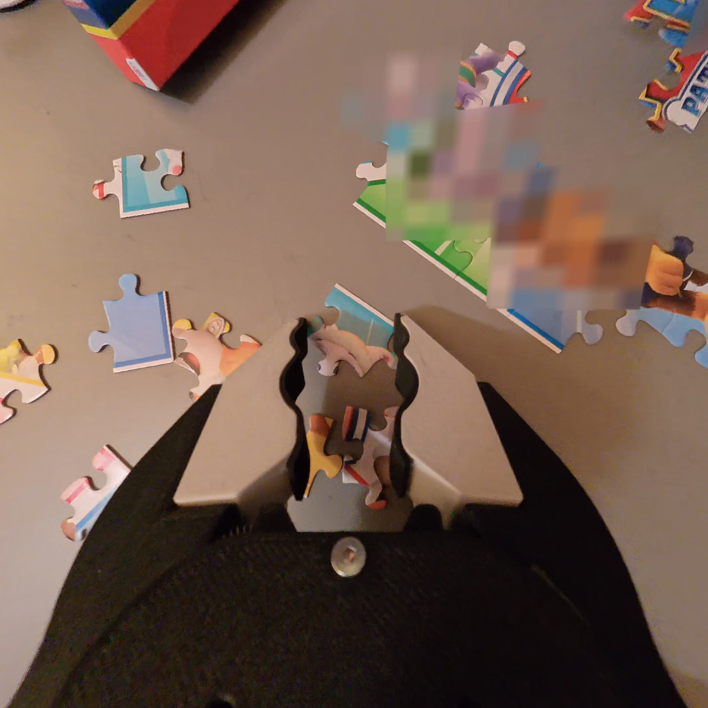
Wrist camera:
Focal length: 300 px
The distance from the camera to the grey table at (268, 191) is 16 cm.
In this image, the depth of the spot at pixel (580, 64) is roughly 16 cm.
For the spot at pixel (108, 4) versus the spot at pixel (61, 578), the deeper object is the spot at pixel (61, 578).
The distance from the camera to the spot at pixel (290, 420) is 8 cm.
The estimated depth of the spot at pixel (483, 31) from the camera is 16 cm.
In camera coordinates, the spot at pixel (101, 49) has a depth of 17 cm.
